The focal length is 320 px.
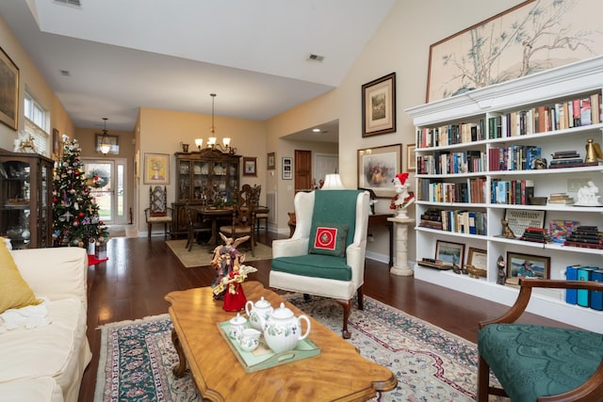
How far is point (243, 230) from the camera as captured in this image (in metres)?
5.19

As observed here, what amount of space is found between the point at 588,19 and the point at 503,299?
251 centimetres

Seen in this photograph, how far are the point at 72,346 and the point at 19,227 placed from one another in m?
2.74

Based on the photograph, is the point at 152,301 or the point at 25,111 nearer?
the point at 152,301

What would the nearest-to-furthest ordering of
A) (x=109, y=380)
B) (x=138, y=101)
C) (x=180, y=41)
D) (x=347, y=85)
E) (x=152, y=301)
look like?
(x=109, y=380) → (x=152, y=301) → (x=180, y=41) → (x=347, y=85) → (x=138, y=101)

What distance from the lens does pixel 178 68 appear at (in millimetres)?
4809

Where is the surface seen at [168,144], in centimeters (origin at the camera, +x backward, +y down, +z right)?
(-727, -127, -299)

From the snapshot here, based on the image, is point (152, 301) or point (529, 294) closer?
point (529, 294)

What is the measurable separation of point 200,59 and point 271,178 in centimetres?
392

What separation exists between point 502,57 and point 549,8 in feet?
1.65

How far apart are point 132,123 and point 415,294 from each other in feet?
27.4

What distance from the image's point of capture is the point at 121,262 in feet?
15.5

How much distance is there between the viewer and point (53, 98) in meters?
5.99

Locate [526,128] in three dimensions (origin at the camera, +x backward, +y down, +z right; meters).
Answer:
(-2.92, -0.65, 2.02)

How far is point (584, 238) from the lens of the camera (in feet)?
8.45

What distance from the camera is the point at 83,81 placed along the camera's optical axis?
5367 millimetres

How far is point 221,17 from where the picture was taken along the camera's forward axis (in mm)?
4105

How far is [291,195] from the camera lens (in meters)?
8.05

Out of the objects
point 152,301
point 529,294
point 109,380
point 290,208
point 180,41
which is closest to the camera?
point 529,294

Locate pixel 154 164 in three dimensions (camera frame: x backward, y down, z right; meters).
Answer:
(-7.11, -0.80, -3.23)

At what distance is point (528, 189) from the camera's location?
2.97m

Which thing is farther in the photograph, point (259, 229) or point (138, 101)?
point (259, 229)

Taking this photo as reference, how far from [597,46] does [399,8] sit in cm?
253
